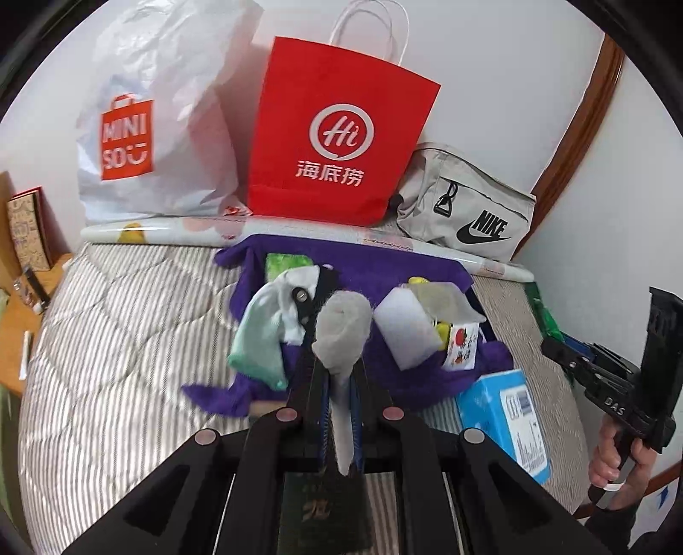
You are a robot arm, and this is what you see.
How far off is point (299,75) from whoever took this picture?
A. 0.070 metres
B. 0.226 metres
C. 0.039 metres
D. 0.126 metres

B.

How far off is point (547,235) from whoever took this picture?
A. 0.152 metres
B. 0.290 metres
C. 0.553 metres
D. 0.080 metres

C.

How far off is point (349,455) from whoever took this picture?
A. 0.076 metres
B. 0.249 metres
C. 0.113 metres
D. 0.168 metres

C.

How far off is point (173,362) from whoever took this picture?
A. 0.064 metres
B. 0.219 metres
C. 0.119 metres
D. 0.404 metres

B.

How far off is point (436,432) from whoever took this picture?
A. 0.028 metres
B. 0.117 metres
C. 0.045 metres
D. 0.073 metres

D.

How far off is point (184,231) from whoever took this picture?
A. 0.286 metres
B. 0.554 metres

A.

